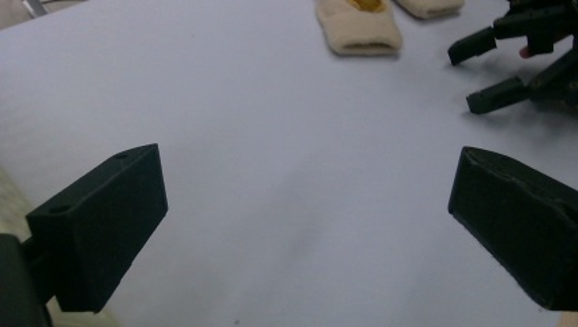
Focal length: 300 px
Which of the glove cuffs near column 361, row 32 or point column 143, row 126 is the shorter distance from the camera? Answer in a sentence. Point column 143, row 126 is nearer.
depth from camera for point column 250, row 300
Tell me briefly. 174 millimetres from the camera.
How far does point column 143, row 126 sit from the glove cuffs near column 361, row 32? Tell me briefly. Around 221 millimetres.
